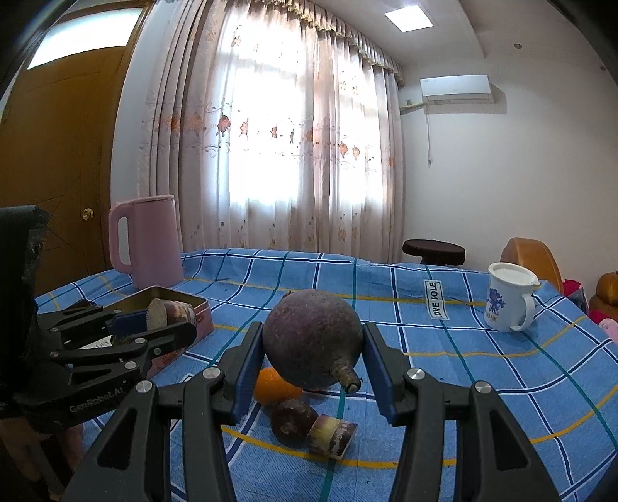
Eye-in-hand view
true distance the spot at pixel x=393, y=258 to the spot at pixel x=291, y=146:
1.61 metres
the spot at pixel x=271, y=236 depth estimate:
1.41 metres
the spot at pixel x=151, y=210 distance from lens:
0.43 metres
